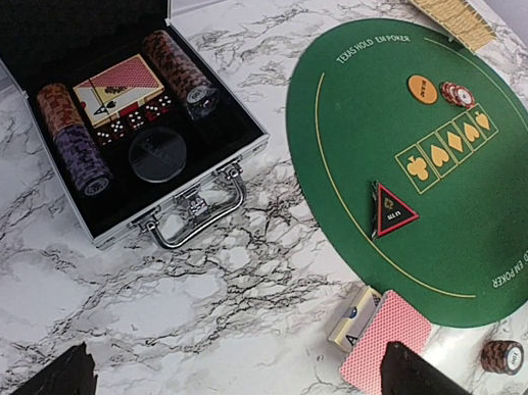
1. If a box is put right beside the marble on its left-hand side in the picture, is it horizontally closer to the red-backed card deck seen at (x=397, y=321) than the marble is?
no
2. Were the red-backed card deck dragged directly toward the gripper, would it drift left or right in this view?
left
